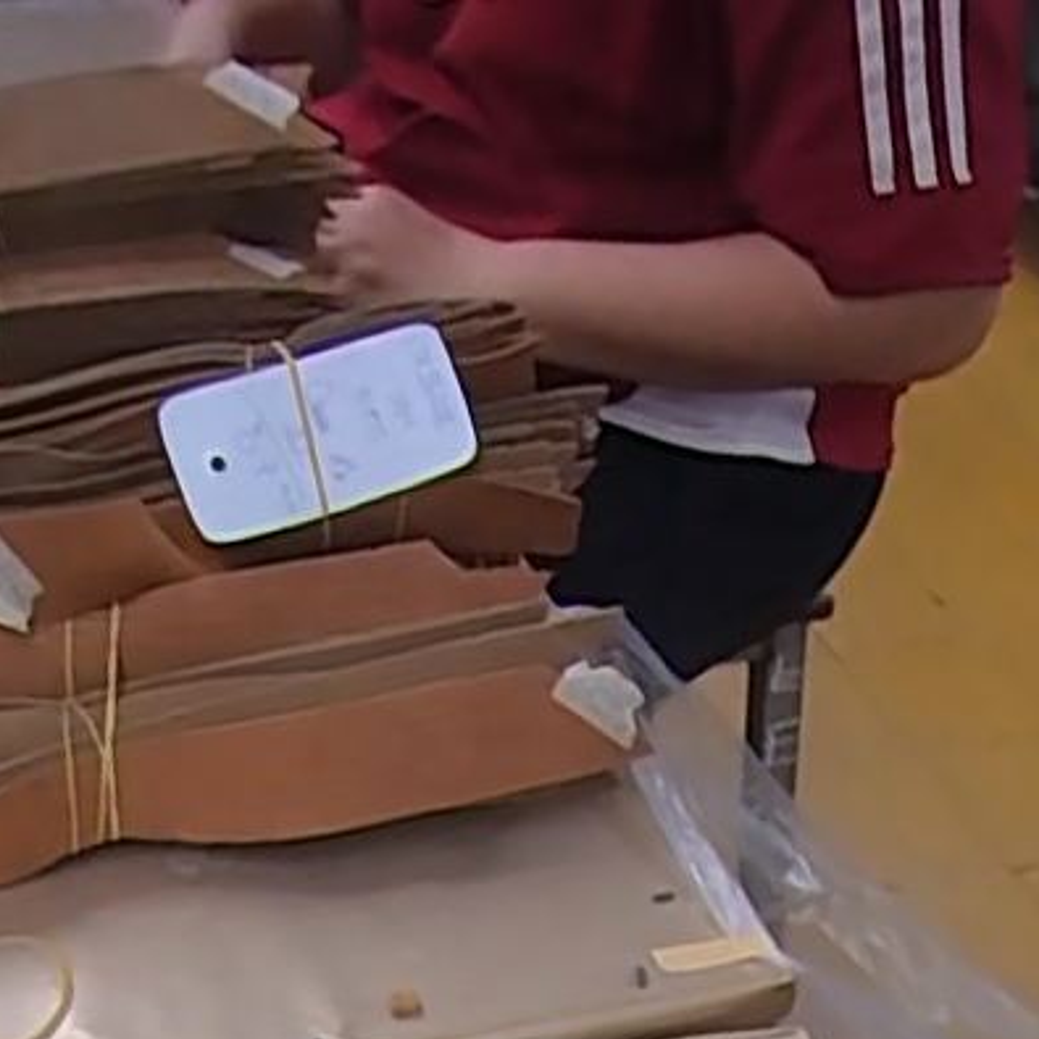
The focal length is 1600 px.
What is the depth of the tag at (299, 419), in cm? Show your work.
Edge pixels: (175, 484), (465, 392)
True span ≈ 10.4 cm
Span in pixels = √((465 - 175)² + (484 - 392)²) = 304 px
Depth = focal length × true span / span in pixels = 1600 × 10.4 / 304 = 54.7 cm
